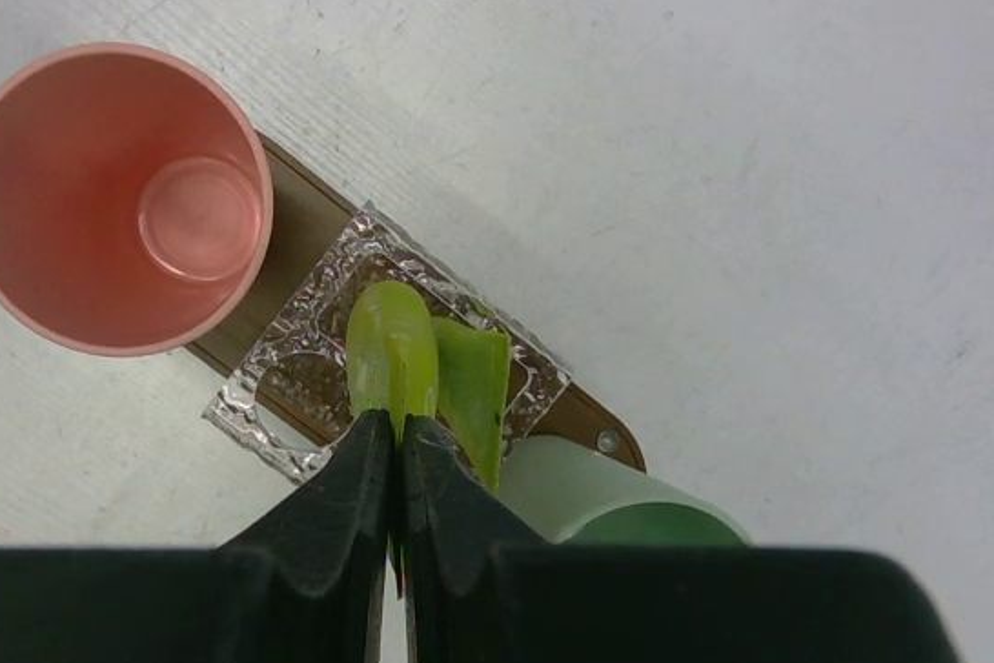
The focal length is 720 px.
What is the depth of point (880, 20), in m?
0.371
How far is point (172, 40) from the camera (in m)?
0.340
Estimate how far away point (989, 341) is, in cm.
40.0
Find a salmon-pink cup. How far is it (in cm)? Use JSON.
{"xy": [113, 190], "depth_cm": 29.4}
